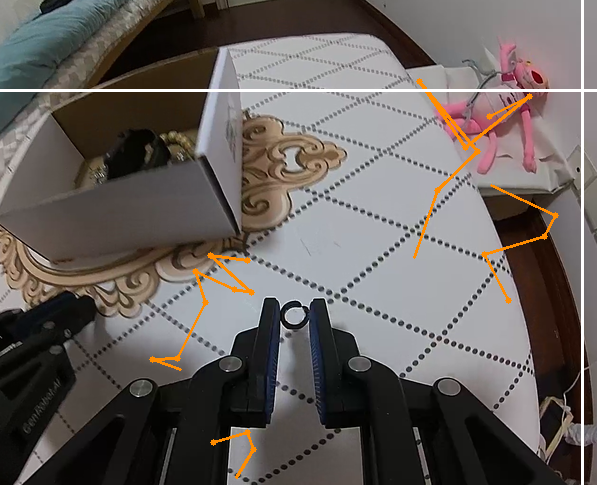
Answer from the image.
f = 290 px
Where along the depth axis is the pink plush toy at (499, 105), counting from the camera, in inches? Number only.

19.3

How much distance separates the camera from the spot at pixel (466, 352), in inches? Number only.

5.3

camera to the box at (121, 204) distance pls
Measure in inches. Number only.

5.2

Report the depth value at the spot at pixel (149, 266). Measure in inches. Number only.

6.8

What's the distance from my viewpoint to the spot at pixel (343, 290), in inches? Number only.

6.2

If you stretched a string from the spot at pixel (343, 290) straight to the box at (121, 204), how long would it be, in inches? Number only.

5.1

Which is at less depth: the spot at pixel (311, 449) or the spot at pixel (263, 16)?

spot at pixel (311, 449)

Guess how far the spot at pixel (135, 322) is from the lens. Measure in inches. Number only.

6.1

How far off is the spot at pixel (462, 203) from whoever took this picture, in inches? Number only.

7.0

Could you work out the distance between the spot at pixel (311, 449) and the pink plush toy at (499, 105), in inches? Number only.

28.0

